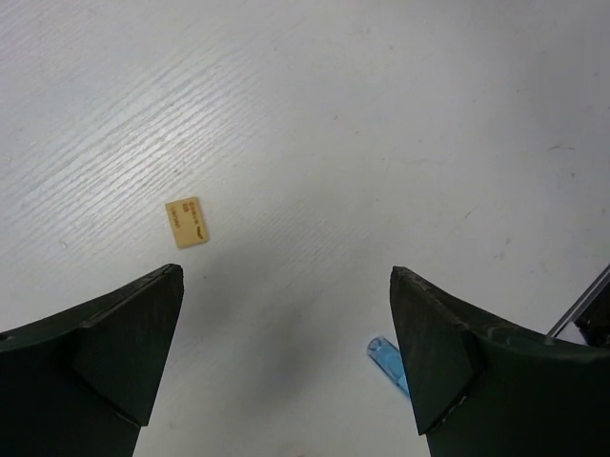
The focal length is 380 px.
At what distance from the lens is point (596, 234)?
378 mm

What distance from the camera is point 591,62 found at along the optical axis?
361 millimetres

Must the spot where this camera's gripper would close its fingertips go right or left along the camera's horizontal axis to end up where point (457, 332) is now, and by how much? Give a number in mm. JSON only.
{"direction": "right", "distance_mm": 41}

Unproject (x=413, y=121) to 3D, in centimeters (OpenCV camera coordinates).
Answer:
(9.7, -9.3, 31.4)

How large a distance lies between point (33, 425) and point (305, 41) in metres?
0.287

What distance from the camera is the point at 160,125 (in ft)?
0.856

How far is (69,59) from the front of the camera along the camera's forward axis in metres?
0.243

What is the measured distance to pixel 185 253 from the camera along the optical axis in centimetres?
27.1

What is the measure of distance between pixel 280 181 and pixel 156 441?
0.215 metres

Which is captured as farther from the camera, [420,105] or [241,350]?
[420,105]

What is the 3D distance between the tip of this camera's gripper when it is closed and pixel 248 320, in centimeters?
15.1

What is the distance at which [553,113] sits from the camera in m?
0.353

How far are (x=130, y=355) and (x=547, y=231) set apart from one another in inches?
15.28

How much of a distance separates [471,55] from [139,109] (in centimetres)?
27.9

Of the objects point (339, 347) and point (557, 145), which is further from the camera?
point (557, 145)

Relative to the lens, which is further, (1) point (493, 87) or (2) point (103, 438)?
(1) point (493, 87)

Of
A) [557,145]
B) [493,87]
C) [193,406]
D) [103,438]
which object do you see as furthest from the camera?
[557,145]

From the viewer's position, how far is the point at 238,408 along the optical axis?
11.41 inches

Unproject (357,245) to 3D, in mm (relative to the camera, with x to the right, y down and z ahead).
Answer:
(49, 11, 308)

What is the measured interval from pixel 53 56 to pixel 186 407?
0.852 ft

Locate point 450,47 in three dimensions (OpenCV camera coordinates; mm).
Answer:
(131, -159, 319)

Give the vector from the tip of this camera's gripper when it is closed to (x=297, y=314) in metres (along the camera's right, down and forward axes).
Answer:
(0.005, 0.049, 0.148)

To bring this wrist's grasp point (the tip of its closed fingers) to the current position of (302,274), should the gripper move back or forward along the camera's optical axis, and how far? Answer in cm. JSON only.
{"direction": "forward", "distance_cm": 14.7}

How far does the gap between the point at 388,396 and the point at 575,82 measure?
346 millimetres

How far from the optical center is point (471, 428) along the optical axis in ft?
0.259

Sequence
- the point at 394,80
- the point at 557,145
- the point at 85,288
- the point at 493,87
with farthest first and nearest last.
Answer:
the point at 557,145 > the point at 493,87 > the point at 394,80 > the point at 85,288

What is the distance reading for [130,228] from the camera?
260 mm
